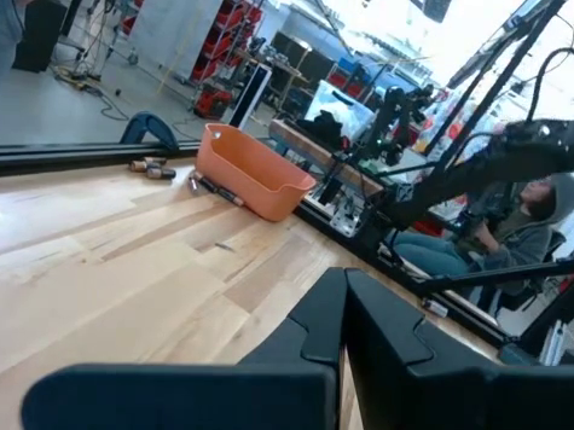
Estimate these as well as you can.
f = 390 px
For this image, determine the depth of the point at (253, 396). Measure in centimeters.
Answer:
4
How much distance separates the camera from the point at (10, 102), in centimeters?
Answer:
268
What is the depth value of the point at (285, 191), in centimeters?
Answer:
64
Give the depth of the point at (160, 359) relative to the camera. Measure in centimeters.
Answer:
30
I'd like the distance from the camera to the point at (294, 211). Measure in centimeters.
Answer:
78
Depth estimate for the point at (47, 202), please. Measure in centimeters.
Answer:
40
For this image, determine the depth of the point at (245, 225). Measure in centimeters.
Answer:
61
